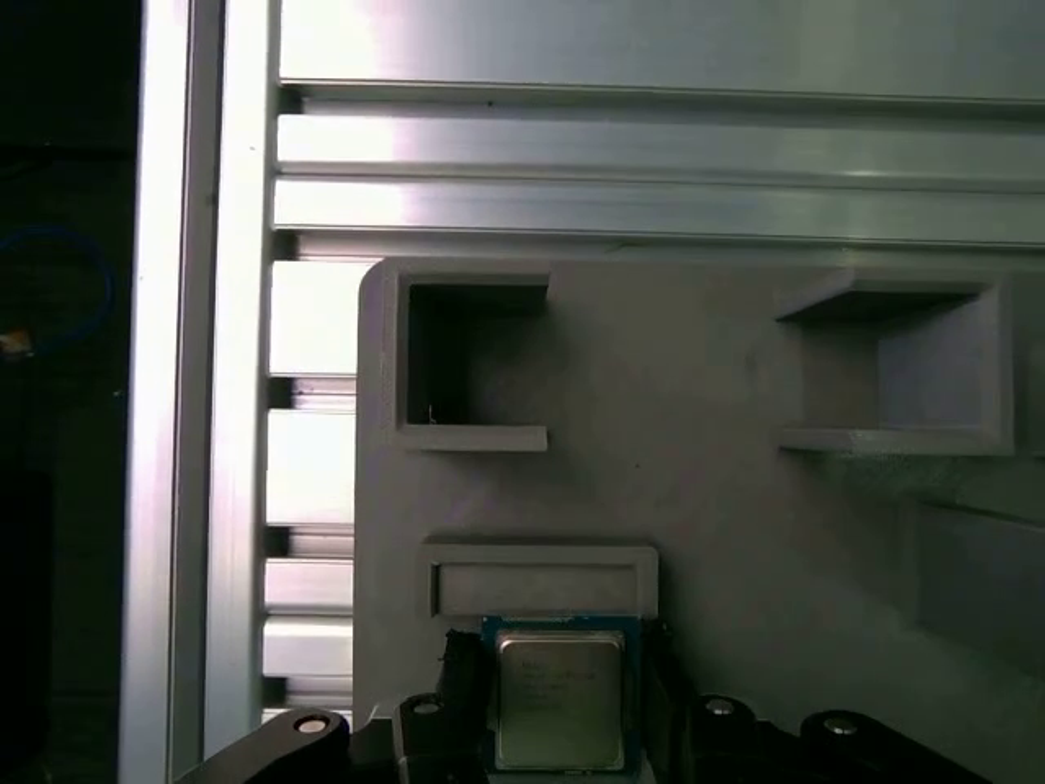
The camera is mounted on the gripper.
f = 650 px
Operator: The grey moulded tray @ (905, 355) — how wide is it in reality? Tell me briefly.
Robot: The width of the grey moulded tray @ (905, 355) is 4.6 centimeters.
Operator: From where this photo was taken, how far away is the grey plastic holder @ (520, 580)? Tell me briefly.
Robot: From where the picture was taken, the grey plastic holder @ (520, 580) is about 15.6 centimeters away.
